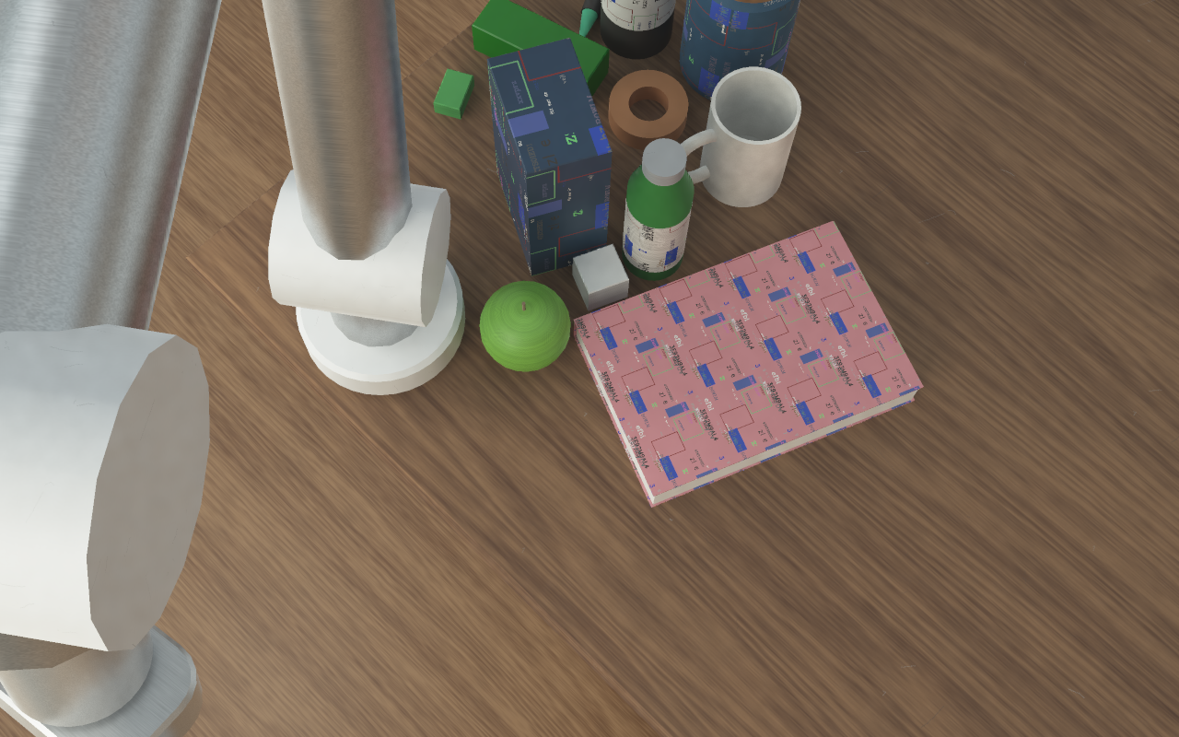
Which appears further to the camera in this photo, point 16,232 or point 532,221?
point 532,221

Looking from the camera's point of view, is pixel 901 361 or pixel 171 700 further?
pixel 901 361

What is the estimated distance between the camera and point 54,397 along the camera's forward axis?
37.9 centimetres

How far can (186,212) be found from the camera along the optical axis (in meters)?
2.159

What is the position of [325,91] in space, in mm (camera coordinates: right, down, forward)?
(-147, -154, 790)

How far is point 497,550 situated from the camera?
39.94 inches

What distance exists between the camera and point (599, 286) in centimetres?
105.6

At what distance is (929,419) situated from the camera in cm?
105.6

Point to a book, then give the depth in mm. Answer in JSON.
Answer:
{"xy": [744, 362], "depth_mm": 1039}

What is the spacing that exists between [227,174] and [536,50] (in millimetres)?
1312

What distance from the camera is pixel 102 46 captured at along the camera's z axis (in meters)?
0.426

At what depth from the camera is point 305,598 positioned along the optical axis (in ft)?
6.378

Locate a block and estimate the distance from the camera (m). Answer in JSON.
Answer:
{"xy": [454, 94], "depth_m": 1.135}

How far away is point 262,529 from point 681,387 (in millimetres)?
1103

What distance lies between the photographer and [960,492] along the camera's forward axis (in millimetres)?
1036

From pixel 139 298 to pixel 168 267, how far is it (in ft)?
5.806

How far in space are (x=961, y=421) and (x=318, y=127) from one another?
1.725 feet

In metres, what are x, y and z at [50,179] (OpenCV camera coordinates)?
(-0.156, -0.055, 0.410)

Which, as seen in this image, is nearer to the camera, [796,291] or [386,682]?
[796,291]
